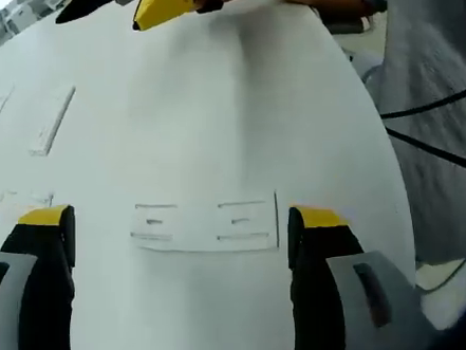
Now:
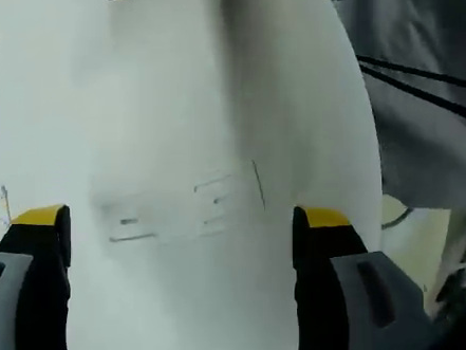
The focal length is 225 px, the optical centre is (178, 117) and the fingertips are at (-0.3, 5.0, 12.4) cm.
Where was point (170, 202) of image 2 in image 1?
[194, 216]
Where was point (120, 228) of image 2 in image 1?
[147, 234]
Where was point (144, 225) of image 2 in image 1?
[167, 233]
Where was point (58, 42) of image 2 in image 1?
[124, 94]
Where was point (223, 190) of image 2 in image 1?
[242, 213]
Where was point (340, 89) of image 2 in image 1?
[357, 130]
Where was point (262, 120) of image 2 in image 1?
[279, 154]
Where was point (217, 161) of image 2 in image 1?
[234, 184]
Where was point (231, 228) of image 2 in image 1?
[248, 249]
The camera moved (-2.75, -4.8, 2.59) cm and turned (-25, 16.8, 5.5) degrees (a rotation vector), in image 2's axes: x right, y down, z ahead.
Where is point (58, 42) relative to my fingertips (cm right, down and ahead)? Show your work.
In image 1: (124, 94)
Lens distortion: too large to triangulate
Depth by eye ≈ 16.9 cm
Right of the camera ≈ -10.5 cm
Down from the camera ≈ -6.6 cm
Offset = (right, down, depth) − fingertips = (-10.5, -6.6, 16.9) − (-0.3, 5.0, 12.4) = (-10.2, -11.6, 4.5) cm
Would closing now pinch that exact spot? no
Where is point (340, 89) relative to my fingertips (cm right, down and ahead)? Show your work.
In image 1: (357, 130)
Lens distortion: too large to triangulate
Depth by eye ≈ 14.3 cm
Right of the camera ≈ 12.9 cm
Down from the camera ≈ -2.2 cm
Offset = (right, down, depth) − fingertips = (12.9, -2.2, 14.3) − (-0.3, 5.0, 12.4) = (13.2, -7.2, 1.9) cm
Would closing now pinch that exact spot? no
